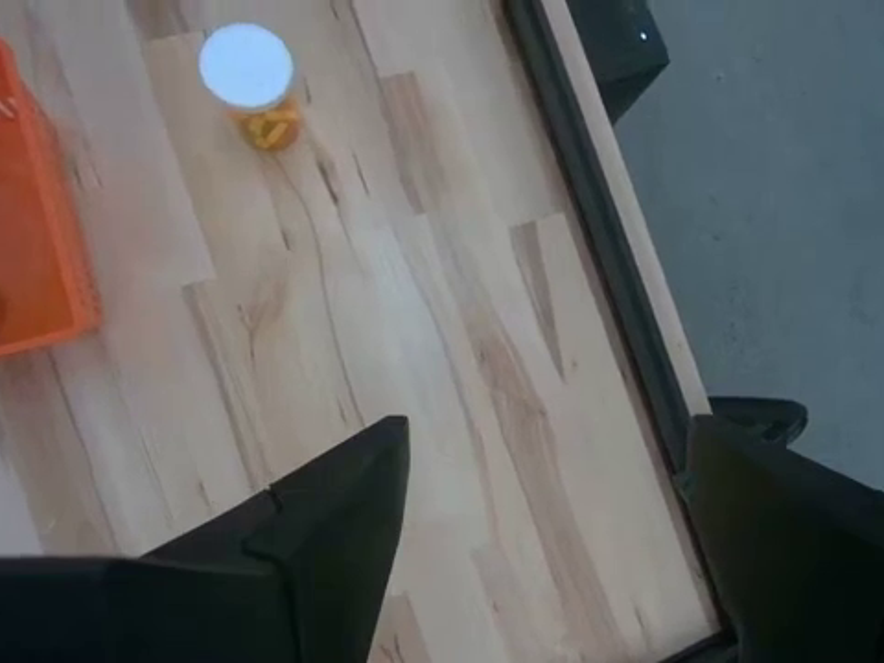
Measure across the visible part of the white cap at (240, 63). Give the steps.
Physical span ≈ 4.7 cm
Opposite edges: (203, 45), (289, 87)
Span in the image = √((289 − 203)² + (87 − 45)²) = 96 px
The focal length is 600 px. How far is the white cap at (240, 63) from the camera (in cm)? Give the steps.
Depth = focal length × physical span ÷ span in the image = 600 × 4.7 ÷ 96 = 29.4 cm
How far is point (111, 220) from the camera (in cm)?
34.5
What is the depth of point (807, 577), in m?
0.07
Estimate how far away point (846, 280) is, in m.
1.38
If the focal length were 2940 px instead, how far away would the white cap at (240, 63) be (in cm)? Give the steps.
Depth = focal length × physical span ÷ span in the image = 2940 × 4.7 ÷ 96 = 143.9 cm
